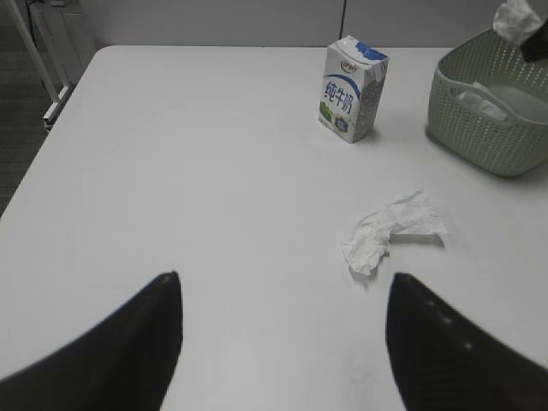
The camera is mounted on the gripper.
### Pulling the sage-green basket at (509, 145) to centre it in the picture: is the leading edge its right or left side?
left

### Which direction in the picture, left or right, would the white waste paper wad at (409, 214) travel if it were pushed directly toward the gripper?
left

